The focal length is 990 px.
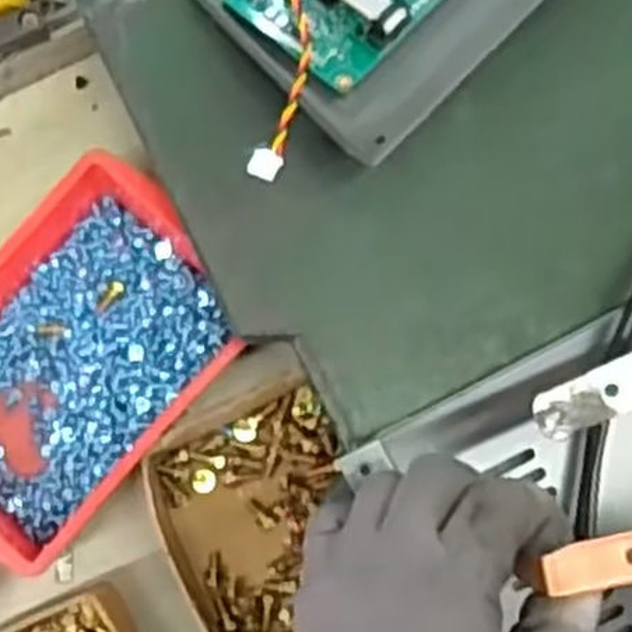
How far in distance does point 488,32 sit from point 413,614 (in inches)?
11.89

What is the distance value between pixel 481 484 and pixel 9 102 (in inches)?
15.63

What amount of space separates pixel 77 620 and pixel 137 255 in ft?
0.677

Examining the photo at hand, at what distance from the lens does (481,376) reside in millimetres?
488

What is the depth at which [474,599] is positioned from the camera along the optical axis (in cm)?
31.1

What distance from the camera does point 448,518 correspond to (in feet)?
1.082

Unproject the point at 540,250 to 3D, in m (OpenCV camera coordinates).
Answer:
(0.105, -0.029, 0.501)

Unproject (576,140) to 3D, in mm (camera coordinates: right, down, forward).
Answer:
(122, -82, 509)

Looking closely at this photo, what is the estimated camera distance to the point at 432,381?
1.607 ft

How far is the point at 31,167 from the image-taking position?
23.38 inches

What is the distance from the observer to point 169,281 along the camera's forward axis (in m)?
0.557

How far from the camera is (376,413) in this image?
0.483 m

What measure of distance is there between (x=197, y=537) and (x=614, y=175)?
281 millimetres

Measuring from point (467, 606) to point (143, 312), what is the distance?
0.969 ft

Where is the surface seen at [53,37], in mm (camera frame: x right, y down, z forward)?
(-151, -159, 573)

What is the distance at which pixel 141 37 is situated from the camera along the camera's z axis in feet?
1.695

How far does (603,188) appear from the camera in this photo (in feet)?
1.661

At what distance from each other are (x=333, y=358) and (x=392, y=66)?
5.45 inches
